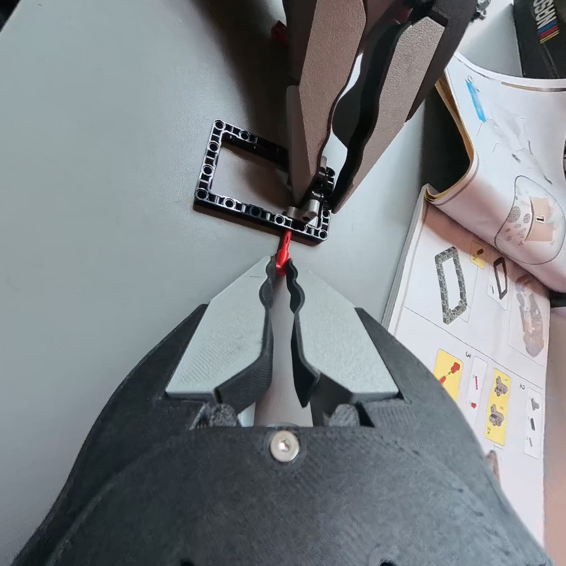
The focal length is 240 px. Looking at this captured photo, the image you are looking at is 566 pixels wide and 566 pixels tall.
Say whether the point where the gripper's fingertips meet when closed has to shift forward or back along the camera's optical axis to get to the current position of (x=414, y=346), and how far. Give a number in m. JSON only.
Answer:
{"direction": "forward", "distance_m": 0.025}

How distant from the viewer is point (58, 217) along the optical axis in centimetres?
11.7

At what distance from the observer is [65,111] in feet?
0.408

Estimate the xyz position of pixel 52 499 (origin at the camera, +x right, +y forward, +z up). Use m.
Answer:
(-0.098, 0.101, -0.092)

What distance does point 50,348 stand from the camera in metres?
0.108

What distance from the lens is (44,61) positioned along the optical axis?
124 millimetres

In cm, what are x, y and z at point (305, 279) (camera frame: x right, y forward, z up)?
(1.1, 11.3, 0.1)

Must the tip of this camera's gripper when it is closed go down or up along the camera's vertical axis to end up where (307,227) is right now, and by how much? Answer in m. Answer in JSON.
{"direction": "up", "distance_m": 0.024}

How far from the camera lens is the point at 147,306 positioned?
125mm

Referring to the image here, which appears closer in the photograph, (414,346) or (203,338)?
(203,338)

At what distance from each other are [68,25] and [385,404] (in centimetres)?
23.7

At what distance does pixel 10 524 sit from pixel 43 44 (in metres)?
0.226

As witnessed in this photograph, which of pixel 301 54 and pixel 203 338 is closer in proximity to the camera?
pixel 203 338

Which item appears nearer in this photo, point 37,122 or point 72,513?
point 72,513

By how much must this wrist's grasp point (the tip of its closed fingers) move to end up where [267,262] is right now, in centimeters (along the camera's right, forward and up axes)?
(-0.8, -2.6, -0.3)

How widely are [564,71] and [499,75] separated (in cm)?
7.9

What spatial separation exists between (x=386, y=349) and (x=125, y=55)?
0.688 ft

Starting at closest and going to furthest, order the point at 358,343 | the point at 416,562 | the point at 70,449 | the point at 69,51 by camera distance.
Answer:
the point at 416,562 → the point at 358,343 → the point at 70,449 → the point at 69,51

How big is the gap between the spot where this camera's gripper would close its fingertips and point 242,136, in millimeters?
86

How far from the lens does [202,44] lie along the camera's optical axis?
15.9 cm

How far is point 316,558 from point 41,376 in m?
0.132

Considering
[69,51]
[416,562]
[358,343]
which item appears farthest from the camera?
[69,51]

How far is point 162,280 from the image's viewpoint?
12.9 centimetres

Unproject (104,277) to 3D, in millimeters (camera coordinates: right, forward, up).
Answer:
(-90, 120, 3)

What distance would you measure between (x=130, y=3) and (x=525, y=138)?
0.383 meters

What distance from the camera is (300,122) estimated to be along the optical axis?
0.126 m

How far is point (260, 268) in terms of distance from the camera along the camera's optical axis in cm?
12.1
